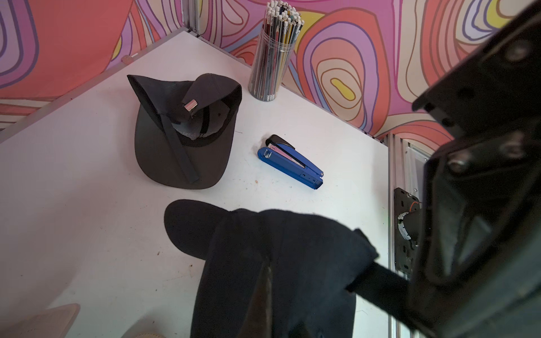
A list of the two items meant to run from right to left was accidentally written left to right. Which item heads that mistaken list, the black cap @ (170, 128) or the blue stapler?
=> The black cap.
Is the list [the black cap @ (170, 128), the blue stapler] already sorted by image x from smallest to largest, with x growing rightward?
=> Yes.
